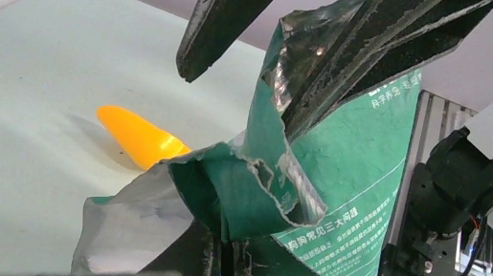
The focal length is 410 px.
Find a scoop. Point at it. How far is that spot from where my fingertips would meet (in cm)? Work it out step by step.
Where the fingertips would meet: at (231, 205), depth ≈ 14.9 cm
Scoop: at (149, 144), depth ≈ 50.2 cm
Ahead = object depth − fingertip depth = 50.2 − 14.9 = 35.3 cm
Right of the fingertips ≈ -10.3 cm
Down from the fingertips ≈ -2.8 cm
Distance = √(ahead² + right² + down²) = √(35.3² + (-10.3)² + (-2.8)²) = 36.9 cm
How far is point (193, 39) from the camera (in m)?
0.122
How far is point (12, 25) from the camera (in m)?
0.703
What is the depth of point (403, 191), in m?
0.577
